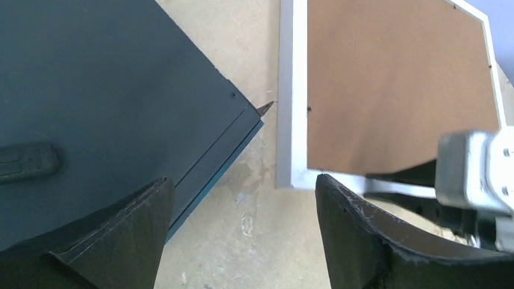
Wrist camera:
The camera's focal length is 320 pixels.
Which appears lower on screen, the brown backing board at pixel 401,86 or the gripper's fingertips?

the gripper's fingertips

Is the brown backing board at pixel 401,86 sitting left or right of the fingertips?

right

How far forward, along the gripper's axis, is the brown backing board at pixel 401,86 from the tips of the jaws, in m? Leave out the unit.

0.232

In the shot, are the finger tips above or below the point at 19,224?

above

